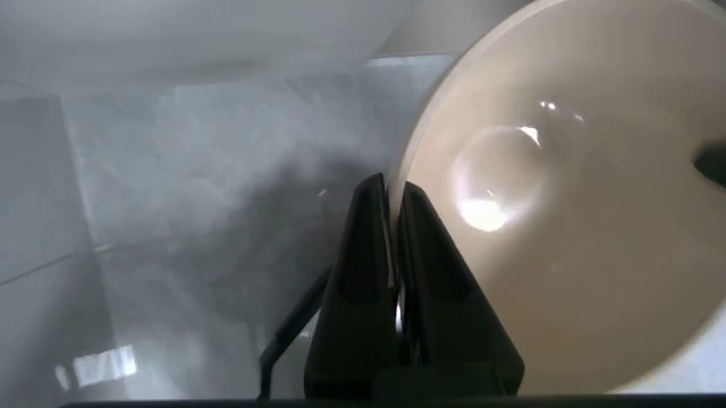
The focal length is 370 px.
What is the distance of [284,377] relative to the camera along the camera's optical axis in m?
0.676

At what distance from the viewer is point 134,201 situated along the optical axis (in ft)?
1.956

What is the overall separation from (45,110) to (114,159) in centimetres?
10.3

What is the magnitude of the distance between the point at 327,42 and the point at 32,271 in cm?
44.5

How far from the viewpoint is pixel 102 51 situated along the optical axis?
0.334m

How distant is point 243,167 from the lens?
0.630m

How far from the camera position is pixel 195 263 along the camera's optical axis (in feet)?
2.064

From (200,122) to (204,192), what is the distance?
11.4cm

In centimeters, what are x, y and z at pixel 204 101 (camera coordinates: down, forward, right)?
(-17.3, 60.4, -25.6)

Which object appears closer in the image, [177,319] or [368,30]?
[368,30]

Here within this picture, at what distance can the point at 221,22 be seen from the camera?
0.309m

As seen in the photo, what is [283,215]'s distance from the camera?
653 mm

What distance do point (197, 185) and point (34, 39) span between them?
342 millimetres

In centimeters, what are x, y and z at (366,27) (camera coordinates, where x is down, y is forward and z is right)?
(-18.3, 37.7, 0.6)

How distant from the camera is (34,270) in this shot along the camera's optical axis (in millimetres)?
445

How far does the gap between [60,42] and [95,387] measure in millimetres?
489

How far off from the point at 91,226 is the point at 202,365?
0.980ft

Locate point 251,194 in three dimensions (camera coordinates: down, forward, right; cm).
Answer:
(-2.2, 63.7, -18.9)

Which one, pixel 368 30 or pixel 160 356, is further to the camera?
pixel 160 356

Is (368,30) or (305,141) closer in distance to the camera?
(368,30)

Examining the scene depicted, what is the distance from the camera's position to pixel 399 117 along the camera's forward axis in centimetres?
68.1
